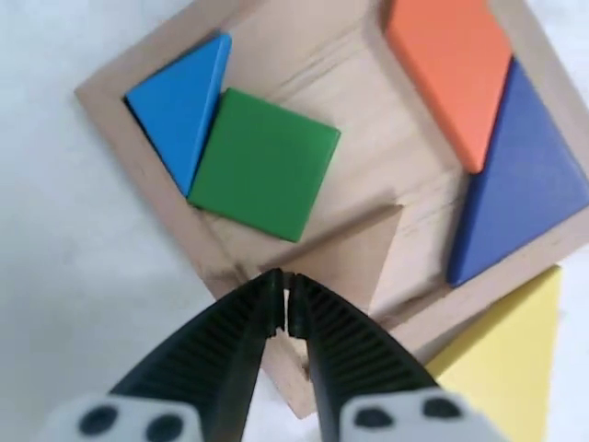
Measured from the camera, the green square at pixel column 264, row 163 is 5 inches away.
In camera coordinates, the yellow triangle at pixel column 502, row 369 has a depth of 5 inches.
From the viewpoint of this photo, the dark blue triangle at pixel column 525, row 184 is 5 inches away.
